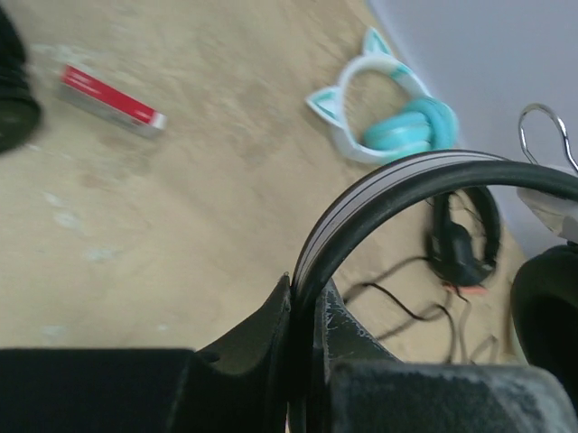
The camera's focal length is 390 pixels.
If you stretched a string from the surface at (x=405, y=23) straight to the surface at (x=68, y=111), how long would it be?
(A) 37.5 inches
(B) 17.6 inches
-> (B) 17.6 inches
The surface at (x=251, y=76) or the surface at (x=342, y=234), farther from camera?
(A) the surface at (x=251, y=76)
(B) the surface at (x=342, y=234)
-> (A) the surface at (x=251, y=76)
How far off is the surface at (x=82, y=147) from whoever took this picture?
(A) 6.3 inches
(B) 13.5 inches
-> (B) 13.5 inches
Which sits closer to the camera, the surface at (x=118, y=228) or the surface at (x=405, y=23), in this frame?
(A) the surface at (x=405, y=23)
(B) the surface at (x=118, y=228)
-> (B) the surface at (x=118, y=228)
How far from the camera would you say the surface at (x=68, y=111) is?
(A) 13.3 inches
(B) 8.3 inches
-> (A) 13.3 inches
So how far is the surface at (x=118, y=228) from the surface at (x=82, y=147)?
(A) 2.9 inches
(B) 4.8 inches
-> (A) 2.9 inches
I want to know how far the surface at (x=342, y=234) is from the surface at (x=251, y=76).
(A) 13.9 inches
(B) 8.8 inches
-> (A) 13.9 inches
